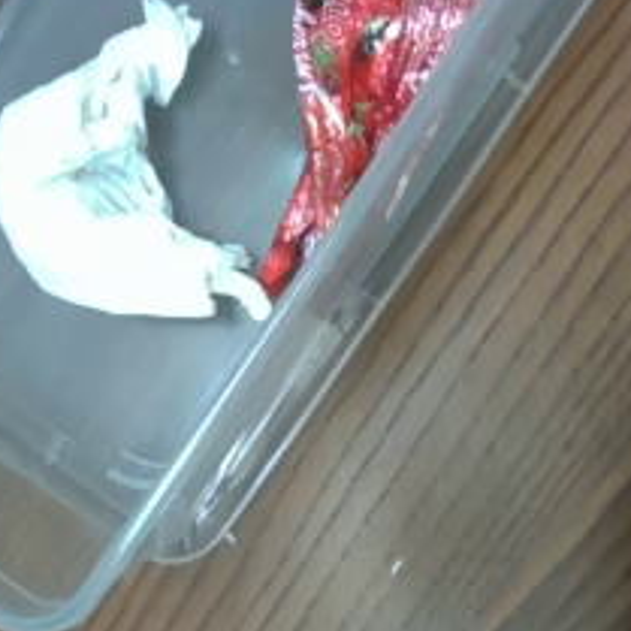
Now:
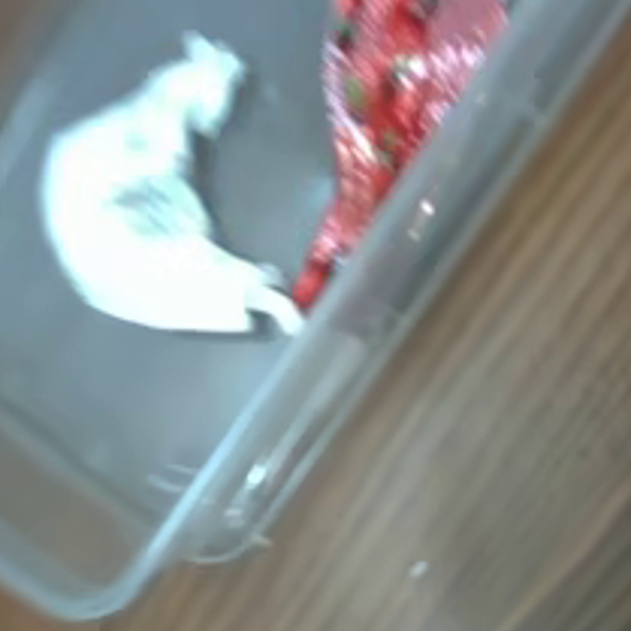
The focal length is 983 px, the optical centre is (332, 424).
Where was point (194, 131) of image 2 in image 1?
[149, 99]
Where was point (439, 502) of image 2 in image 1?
[417, 495]
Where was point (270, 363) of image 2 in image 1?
[237, 351]
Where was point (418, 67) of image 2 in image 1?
[391, 31]
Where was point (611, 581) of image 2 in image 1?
[598, 576]
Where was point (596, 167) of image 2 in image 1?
[582, 138]
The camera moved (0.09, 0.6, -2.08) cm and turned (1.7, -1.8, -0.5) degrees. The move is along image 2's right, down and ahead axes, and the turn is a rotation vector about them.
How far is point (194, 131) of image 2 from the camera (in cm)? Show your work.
In image 1: (149, 99)
Lens distortion: small
With the camera's turn undone = (149, 99) rotated by (-1.7, 1.8, 0.5) degrees = (185, 131)
Shift in x = 185 - 194 = -9 px, too small to triangulate
Depth by eye ≈ 36.5 cm
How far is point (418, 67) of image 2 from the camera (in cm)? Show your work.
In image 1: (391, 31)
Lens distortion: small
With the camera's turn undone = (391, 31) rotated by (-1.7, 1.8, 0.5) degrees = (424, 64)
Shift in x = 424 - 418 = 6 px, too small to triangulate
Depth by eye ≈ 32.0 cm
